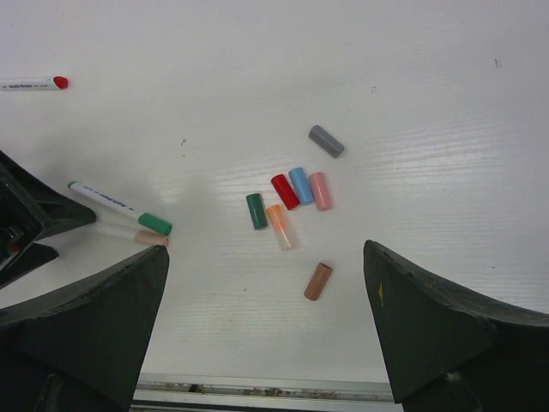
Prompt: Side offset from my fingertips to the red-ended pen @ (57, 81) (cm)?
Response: Left by 22.2 centimetres

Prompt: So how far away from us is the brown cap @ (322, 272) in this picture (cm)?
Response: 27.7 centimetres

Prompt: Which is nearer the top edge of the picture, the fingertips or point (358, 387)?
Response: The fingertips

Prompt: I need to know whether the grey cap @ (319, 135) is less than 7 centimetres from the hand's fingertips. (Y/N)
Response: N

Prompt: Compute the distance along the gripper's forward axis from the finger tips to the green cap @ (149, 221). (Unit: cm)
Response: 11.4 centimetres

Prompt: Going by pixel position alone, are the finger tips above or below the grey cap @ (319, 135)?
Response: Below

